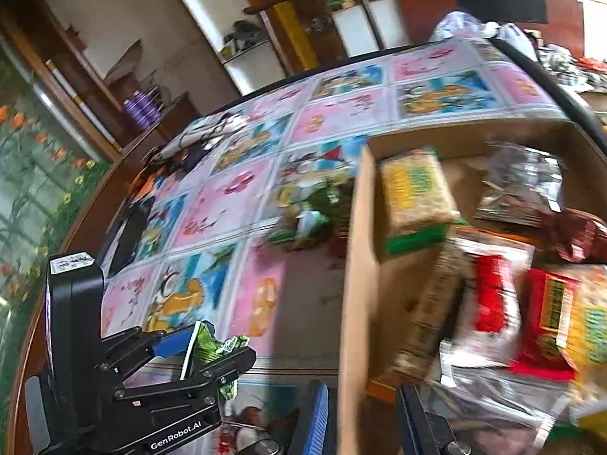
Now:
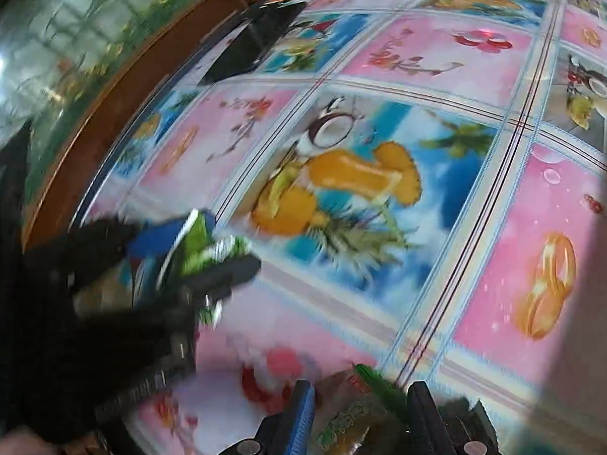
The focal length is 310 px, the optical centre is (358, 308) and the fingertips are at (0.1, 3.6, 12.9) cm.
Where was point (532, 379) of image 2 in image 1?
[262, 355]
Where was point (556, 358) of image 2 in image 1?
[273, 337]
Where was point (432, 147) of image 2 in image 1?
[209, 271]
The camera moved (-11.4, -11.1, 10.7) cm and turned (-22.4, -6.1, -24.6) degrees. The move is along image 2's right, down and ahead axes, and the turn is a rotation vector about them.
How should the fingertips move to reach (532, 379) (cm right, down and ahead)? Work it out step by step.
Match in image 1: (262, 355)
Lens distortion: too large to triangulate
Depth by eye ≈ 11.8 cm
Right of the camera ≈ 7.6 cm
Down from the camera ≈ 3.1 cm
Offset = (right, down, depth) - fingertips = (7.6, 3.1, 11.8) - (0.1, 3.6, 12.9) = (7.5, -0.5, -1.1) cm
If I closed now, would that point be between the fingertips? no
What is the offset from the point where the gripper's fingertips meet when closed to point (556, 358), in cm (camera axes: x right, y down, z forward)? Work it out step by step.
Match in image 1: (273, 337)
Lens distortion: too large to triangulate
Depth by eye ≈ 11.7 cm
Right of the camera ≈ 8.9 cm
Down from the camera ≈ 2.2 cm
Offset = (right, down, depth) - fingertips = (8.9, 2.2, 11.7) - (0.1, 3.6, 12.9) = (8.8, -1.4, -1.2) cm
If I closed now, would that point be between the fingertips? no
